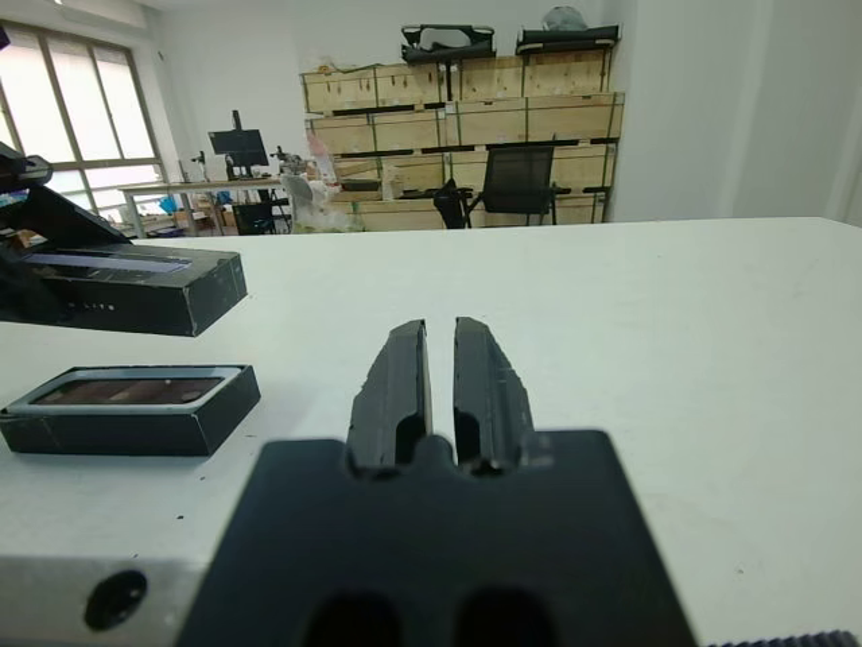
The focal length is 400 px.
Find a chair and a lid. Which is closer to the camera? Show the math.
Chair: pixel (519, 182), depth ≈ 236.6 cm
Lid: pixel (128, 286), depth ≈ 17.5 cm
Compare the depths: 17.5 < 236.6
Closer to the camera: lid
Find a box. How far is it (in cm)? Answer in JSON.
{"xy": [128, 425], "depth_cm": 17.4}
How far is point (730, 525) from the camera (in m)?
0.13
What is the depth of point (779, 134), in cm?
205.7
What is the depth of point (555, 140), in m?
2.47
